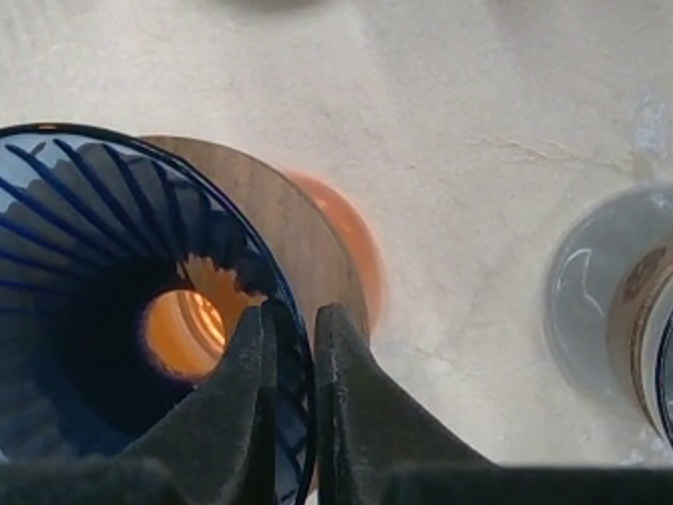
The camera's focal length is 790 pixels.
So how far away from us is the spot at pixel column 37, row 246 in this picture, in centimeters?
17.4
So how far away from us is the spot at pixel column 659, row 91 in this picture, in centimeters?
30.4
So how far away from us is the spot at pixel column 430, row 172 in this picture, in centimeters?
31.6
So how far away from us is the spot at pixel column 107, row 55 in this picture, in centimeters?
32.8
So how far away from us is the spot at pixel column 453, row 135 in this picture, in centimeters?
31.4
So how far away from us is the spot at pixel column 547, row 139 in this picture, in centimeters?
31.0
